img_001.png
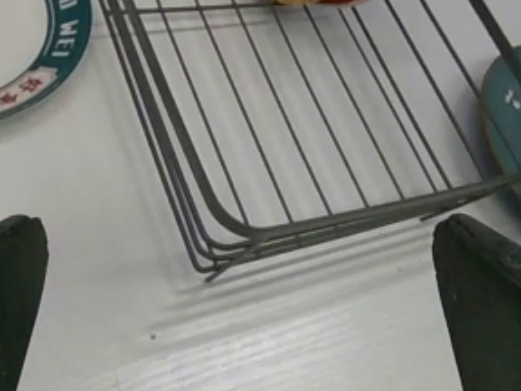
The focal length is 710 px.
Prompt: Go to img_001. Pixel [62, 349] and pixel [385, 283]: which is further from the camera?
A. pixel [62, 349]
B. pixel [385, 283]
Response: B. pixel [385, 283]

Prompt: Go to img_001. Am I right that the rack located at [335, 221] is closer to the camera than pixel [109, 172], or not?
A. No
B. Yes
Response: B. Yes

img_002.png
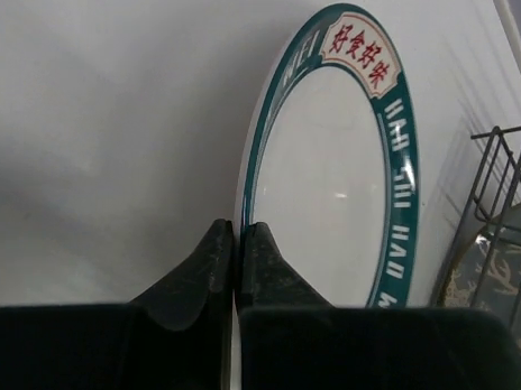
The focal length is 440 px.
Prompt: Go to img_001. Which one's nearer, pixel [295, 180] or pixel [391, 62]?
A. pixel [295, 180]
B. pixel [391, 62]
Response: A. pixel [295, 180]

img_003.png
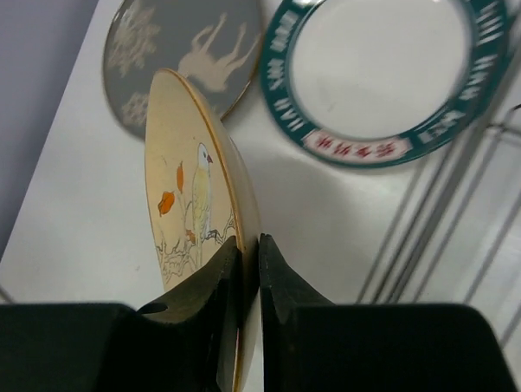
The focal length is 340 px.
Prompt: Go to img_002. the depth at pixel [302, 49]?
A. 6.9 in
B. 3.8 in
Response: A. 6.9 in

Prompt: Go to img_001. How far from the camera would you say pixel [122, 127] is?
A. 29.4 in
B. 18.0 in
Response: B. 18.0 in

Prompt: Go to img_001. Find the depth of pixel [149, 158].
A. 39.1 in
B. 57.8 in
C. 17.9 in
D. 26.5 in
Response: C. 17.9 in

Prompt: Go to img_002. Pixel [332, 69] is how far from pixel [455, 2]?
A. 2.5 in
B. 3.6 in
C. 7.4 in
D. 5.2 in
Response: C. 7.4 in

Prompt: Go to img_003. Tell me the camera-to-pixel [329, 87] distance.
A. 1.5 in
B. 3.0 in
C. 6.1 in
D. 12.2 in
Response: D. 12.2 in

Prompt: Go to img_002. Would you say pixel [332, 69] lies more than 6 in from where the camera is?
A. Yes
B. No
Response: A. Yes

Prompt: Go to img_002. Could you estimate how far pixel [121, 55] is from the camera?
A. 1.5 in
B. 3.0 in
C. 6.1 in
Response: C. 6.1 in

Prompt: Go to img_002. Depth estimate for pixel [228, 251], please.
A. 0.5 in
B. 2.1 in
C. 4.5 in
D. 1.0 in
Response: C. 4.5 in

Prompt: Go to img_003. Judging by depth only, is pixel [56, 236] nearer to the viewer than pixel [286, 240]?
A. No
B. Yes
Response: A. No

